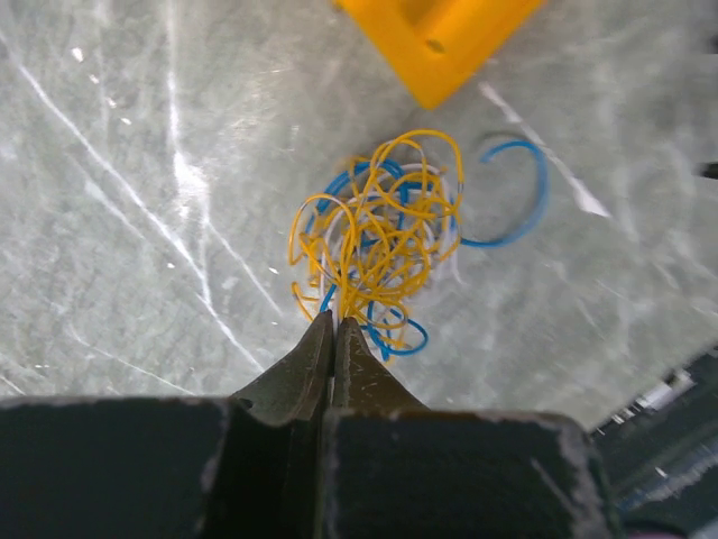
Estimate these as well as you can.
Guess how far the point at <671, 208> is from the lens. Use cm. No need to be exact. 20
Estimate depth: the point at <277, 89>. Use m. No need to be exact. 0.18
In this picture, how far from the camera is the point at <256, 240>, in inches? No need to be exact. 8
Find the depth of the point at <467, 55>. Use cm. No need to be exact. 14
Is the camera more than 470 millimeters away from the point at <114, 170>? no
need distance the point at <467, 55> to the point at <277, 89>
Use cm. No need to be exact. 8
